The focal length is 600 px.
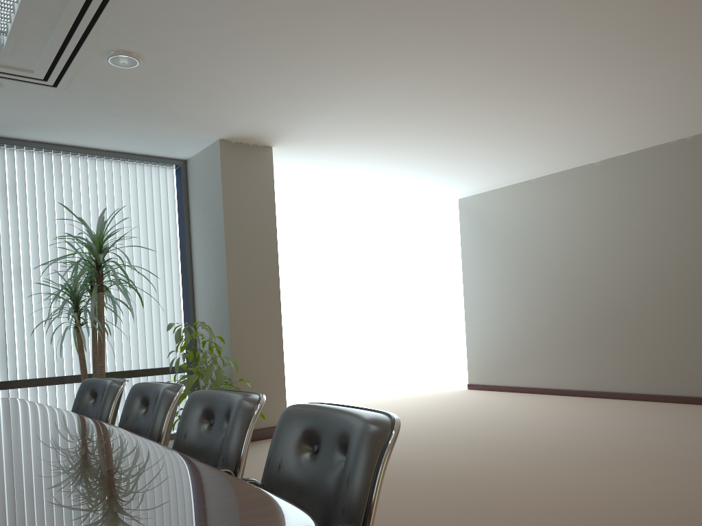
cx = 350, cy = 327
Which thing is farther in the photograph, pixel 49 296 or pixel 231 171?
pixel 231 171

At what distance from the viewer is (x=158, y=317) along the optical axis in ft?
21.4

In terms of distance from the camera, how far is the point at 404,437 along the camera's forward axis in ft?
19.3

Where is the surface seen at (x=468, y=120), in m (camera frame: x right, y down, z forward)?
(1.14, -2.01, 5.85)

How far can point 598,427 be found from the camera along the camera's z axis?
5867mm

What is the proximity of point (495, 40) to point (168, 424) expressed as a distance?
3355 mm

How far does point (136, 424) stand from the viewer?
10.8 feet

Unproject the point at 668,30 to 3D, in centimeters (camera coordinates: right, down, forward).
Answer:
(221, -206, 420)

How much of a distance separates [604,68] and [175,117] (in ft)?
11.8

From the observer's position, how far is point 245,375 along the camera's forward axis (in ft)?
20.0

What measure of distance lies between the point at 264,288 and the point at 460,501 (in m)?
3.33

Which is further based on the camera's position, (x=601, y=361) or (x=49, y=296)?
(x=601, y=361)

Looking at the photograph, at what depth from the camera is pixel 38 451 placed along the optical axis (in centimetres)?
201

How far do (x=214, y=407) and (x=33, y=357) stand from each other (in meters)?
4.01

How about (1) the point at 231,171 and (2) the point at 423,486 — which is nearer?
(2) the point at 423,486

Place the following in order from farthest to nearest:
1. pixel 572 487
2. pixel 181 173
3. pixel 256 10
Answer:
pixel 181 173
pixel 572 487
pixel 256 10

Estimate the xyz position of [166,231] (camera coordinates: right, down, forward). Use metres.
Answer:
(-2.02, -1.05, 6.62)

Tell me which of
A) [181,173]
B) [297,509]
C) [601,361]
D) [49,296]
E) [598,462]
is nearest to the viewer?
[297,509]

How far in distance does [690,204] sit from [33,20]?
21.7 feet

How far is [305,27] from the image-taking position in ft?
12.7

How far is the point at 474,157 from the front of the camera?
720cm

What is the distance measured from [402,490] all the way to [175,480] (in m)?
2.72

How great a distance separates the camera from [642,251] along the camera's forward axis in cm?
731
